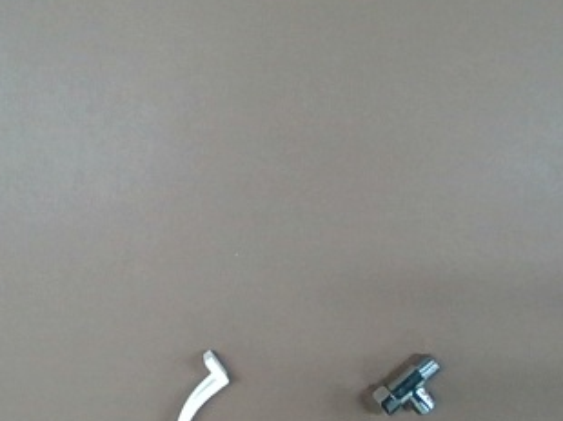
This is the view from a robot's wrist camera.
Give me the depth of the point at (258, 409).
(A) 58.1 cm
(B) 32.4 cm
(A)
Tell me the distance from the viewpoint to the point at (124, 22).
(A) 189.3 cm
(B) 57.0 cm
(C) 126.9 cm
(D) 85.0 cm
(B)
Give the depth of the point at (356, 233) relative to the camera.
(A) 106.8 cm
(B) 32.0 cm
(C) 17.5 cm
(D) 58.5 cm
(D)
What distance is the point at (186, 403) from the camera at?
(A) 40.0 cm
(B) 119.0 cm
(C) 82.8 cm
(D) 57.5 cm
(D)
What's the length of the vector from the point at (186, 403) to the point at (258, 409)?
(A) 0.6 cm
(B) 1.3 cm
(C) 6.1 cm
(D) 2.8 cm
(C)
Work out how far the point at (356, 233) is from the point at (462, 307).
(A) 5.3 cm
(B) 11.0 cm
(C) 23.1 cm
(B)
